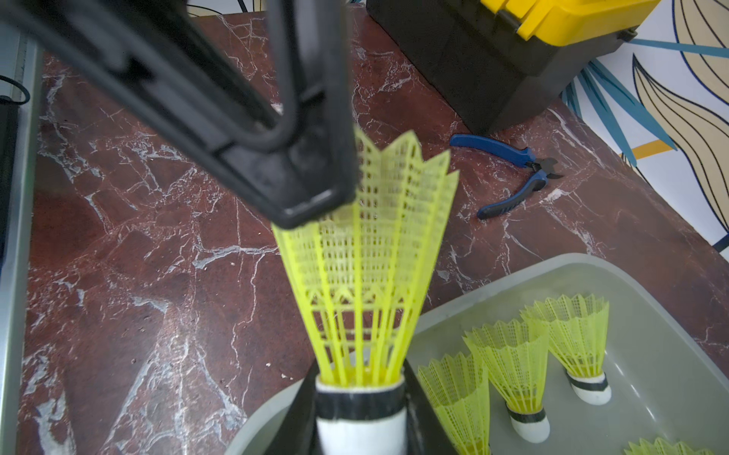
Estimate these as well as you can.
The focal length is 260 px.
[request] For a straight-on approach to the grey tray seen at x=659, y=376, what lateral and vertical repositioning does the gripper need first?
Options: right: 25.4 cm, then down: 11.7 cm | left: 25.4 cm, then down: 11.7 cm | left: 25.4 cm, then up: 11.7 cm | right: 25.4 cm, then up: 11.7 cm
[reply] right: 25.4 cm, then down: 11.7 cm
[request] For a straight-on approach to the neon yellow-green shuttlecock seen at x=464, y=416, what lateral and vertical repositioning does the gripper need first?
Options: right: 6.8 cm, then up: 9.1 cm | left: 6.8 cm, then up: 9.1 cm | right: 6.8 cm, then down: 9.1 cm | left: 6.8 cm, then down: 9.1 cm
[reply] right: 6.8 cm, then down: 9.1 cm
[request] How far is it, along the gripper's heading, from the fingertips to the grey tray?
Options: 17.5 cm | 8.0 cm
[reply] 8.0 cm
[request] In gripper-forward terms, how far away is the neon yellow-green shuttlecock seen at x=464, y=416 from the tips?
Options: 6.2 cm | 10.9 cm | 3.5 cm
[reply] 3.5 cm
